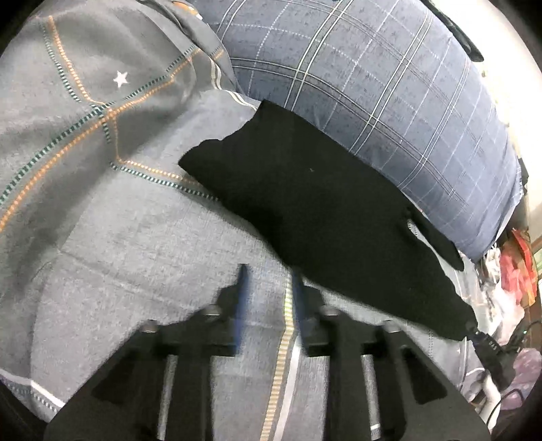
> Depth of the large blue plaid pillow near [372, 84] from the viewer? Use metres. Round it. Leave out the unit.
0.28
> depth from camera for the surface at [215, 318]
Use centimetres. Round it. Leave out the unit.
8
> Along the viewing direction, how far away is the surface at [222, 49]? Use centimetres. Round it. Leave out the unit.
24
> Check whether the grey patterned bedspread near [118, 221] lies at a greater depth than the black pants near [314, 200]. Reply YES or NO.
NO
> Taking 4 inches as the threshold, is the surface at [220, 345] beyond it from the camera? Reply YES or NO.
NO
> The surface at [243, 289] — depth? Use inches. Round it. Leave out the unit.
4
